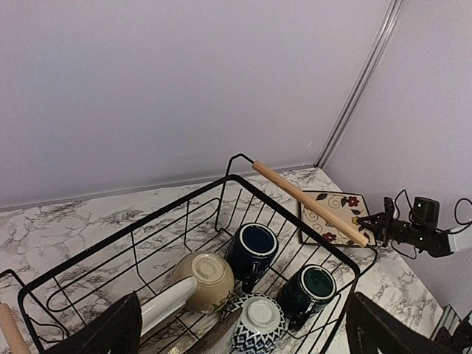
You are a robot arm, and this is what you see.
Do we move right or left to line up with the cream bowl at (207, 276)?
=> left
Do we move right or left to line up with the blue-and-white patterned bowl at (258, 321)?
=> right
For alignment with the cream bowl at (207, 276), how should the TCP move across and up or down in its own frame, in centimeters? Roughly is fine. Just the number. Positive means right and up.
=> (-5, -21)
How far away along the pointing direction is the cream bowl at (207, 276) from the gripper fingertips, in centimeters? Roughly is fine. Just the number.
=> 22
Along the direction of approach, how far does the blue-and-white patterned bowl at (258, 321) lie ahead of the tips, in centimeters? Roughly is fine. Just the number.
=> 16
